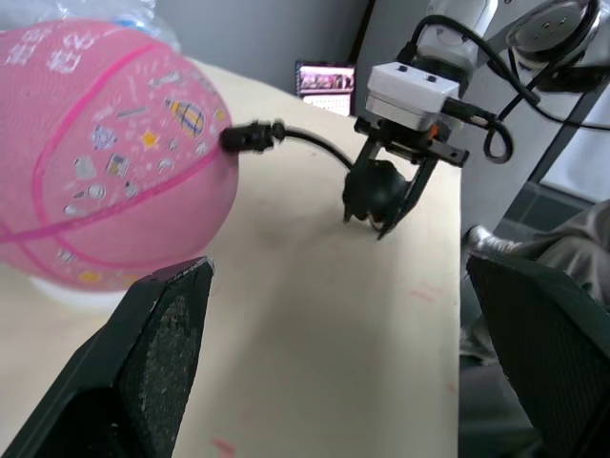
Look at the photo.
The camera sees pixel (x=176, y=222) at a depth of 22.1cm.
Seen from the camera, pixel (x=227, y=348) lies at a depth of 25.8cm.
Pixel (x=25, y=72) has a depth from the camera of 16.6cm.
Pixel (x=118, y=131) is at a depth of 18.2cm.
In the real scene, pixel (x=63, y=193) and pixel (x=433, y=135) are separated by 24.8cm, point to point.
